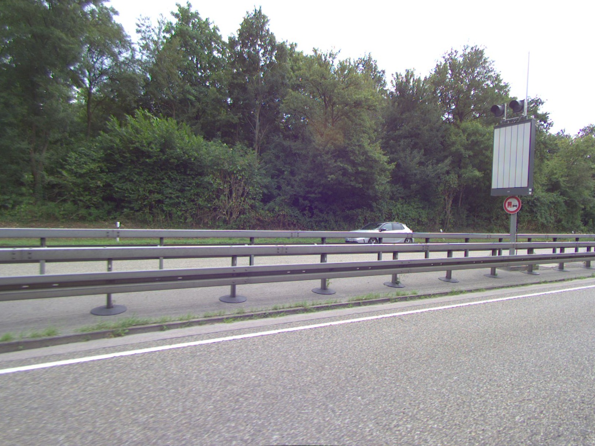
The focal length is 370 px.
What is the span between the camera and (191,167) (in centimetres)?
2339

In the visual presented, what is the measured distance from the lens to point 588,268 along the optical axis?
12.5 meters

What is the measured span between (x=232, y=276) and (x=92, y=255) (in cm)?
214

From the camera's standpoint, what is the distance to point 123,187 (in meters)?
22.3

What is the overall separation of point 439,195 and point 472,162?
482 centimetres

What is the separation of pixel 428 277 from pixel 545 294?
255cm

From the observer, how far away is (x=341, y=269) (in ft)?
24.6

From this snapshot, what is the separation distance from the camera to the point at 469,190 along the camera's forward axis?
37231 millimetres

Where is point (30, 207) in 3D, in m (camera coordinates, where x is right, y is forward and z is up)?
(-14.43, 20.13, 0.78)

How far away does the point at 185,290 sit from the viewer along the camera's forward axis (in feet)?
22.9

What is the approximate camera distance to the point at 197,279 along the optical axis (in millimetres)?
6081

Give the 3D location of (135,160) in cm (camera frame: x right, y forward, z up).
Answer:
(-978, 2236, 362)

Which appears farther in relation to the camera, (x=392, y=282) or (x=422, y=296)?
(x=392, y=282)

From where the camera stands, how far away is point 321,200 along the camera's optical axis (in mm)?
28922

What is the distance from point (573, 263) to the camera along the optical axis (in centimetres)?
1349

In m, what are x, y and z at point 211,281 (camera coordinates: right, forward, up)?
(-1.44, 6.16, -0.94)

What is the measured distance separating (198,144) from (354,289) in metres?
18.1

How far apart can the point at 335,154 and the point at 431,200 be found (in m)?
11.6

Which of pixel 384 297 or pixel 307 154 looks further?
pixel 307 154

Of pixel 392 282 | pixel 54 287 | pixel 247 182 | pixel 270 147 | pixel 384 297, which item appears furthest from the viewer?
pixel 270 147

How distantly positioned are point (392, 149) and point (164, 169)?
21.5 m

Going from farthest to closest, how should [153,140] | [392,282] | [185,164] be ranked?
[185,164]
[153,140]
[392,282]
